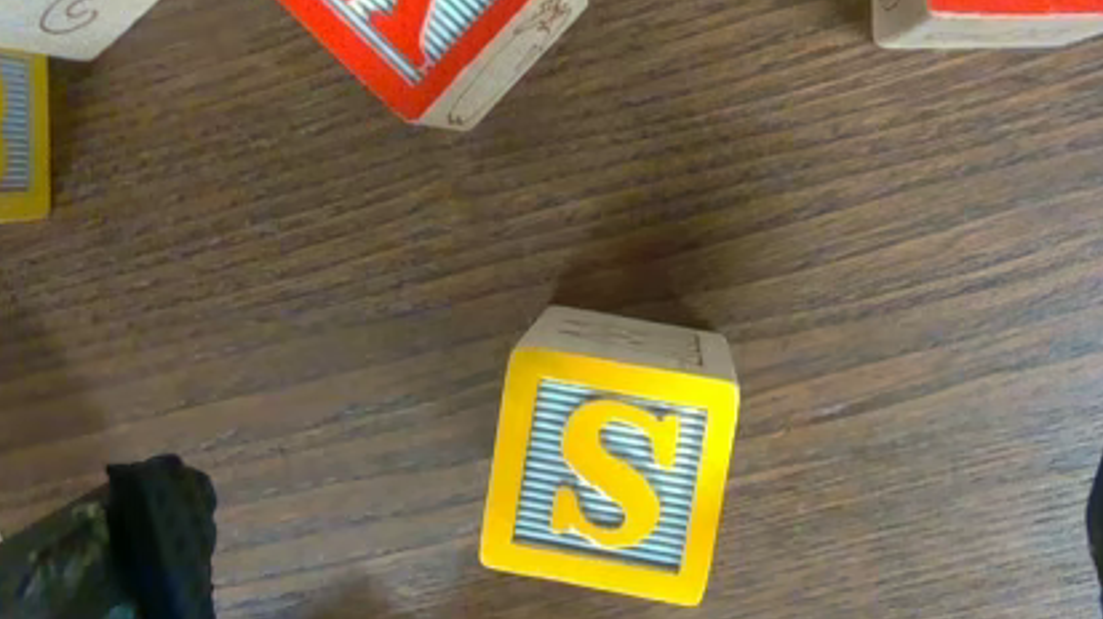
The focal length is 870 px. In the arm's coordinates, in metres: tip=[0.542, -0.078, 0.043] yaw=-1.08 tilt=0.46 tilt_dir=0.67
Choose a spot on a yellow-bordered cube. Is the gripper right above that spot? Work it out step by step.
Yellow-bordered cube: at (618, 382)
Going straight down, the gripper lands at: (627, 456)
Gap right in the image ≈ -0.002 m
Gap up in the image ≈ 0.010 m
Image right, in the arm's axes = (cos(yaw), sin(yaw)) = (cos(-1.08), sin(-1.08)) = (0.471, -0.882)
Image up, in the arm's axes = (-sin(yaw), cos(yaw)) = (0.882, 0.471)
Move = gap right · image right + gap up · image up = -0.002 · (0.471, -0.882) + 0.010 · (0.882, 0.471) = (0.008, 0.006) m
Target = tip + move = (0.542, -0.078) + (0.008, 0.006) = (0.550, -0.072) m
Length of the move = √(0.008² + 0.006²) = 0.010 m
Lined up (within 0.02 m)? 0.010 < 0.02, so yes
